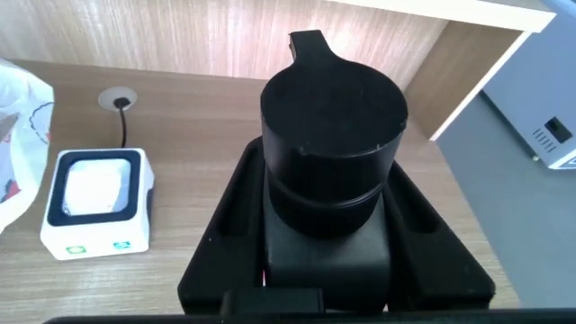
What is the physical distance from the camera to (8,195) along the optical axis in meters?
0.263

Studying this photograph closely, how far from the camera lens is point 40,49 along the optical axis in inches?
17.83

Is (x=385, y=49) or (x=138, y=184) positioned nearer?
(x=138, y=184)

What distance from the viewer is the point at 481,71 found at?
0.440m

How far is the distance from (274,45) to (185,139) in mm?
222

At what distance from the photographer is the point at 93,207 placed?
12.01 inches

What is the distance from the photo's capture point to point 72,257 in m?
0.317

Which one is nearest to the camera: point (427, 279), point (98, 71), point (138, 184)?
point (427, 279)

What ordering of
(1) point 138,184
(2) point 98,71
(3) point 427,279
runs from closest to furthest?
(3) point 427,279 < (1) point 138,184 < (2) point 98,71

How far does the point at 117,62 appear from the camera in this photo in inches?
19.37

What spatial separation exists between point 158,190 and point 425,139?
47.3 cm

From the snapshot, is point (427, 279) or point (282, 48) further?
point (282, 48)

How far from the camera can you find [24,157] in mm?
293

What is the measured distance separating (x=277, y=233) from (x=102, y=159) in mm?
335

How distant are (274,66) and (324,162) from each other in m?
0.520

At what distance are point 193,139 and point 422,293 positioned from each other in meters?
0.445

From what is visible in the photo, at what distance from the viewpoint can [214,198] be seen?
16.16 inches

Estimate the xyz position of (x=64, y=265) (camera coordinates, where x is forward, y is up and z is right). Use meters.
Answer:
(0.316, -0.115, -0.244)

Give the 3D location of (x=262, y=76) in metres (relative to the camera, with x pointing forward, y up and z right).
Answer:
(0.561, 0.163, -0.047)

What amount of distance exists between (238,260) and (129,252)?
32.3cm

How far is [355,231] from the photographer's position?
0.078 metres

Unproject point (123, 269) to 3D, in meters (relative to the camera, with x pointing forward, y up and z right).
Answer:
(0.328, -0.123, -0.185)

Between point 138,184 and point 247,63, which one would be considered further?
point 247,63
